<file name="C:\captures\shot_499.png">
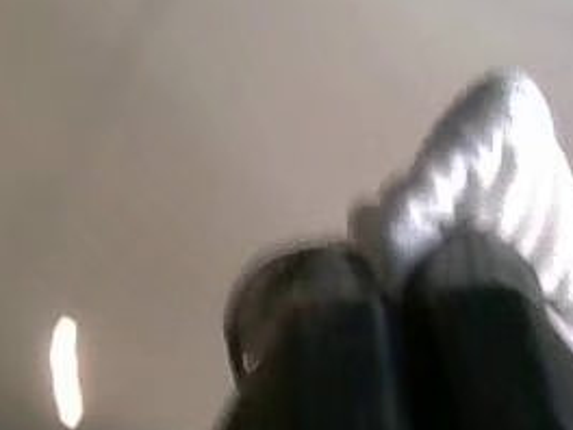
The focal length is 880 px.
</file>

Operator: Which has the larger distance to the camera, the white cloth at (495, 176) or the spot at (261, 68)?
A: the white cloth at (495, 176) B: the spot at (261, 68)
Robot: B
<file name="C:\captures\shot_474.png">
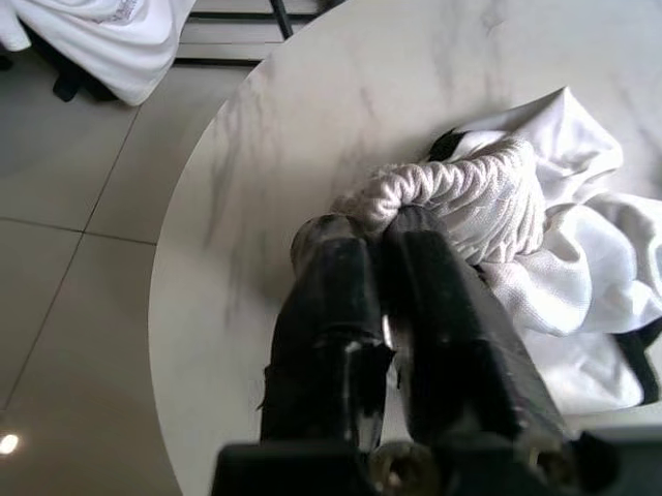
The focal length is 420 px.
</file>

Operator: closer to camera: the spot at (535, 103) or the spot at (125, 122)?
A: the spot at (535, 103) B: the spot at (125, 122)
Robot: A
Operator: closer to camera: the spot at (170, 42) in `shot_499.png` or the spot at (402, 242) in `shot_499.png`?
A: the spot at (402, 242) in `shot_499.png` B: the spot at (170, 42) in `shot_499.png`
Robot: A
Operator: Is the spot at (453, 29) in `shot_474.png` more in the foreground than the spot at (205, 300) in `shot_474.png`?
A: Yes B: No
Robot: B
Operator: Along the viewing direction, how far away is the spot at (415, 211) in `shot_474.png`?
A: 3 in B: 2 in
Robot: A
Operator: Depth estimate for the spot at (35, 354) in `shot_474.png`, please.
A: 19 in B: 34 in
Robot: B
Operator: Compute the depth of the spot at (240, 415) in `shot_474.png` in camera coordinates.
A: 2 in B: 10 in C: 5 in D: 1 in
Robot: B
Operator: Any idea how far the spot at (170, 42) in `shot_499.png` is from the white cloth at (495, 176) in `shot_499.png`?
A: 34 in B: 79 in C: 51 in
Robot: A
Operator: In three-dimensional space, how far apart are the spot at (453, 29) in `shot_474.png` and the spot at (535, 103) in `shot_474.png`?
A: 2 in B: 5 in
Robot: B
